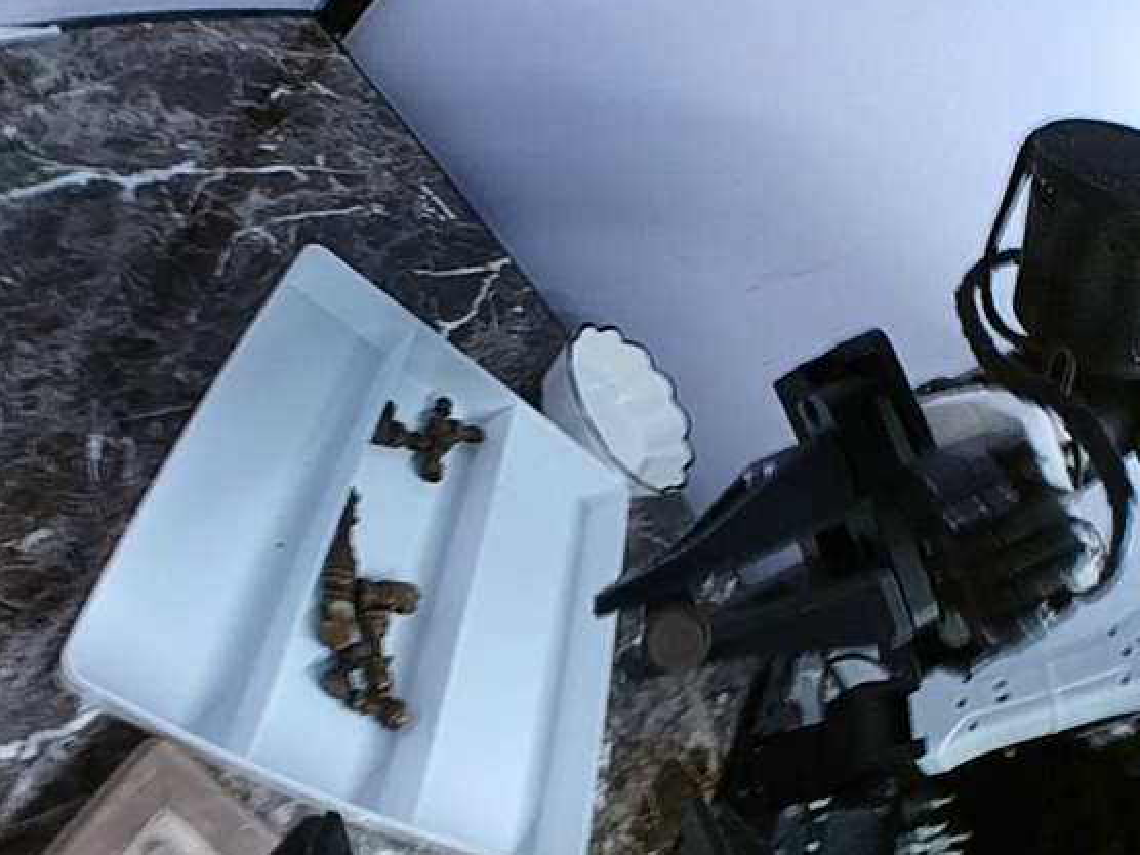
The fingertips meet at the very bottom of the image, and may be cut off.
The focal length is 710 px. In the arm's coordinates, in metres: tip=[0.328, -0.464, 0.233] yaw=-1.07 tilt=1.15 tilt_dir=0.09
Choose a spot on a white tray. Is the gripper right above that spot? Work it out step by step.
White tray: pixel (195, 642)
Going straight down, the gripper lands at: (165, 838)
Offset right in the image ≈ 0.007 m
Offset up in the image ≈ 0.086 m
Image right, in the arm's axes = (cos(yaw), sin(yaw)) = (cos(-1.07), sin(-1.07)) = (0.480, -0.877)
Image up, in the arm's axes = (-sin(yaw), cos(yaw)) = (0.877, 0.480)
Move = offset right · image right + offset up · image up = 0.007 · (0.480, -0.877) + 0.086 · (0.877, 0.480) = (0.079, 0.035) m
New position = tip + move = (0.328, -0.464) + (0.079, 0.035) = (0.407, -0.429) m
Length of the move = √(0.079² + 0.035²) = 0.086 m
Lined up (within 0.02 m)? 0.086 ≥ 0.02, so no
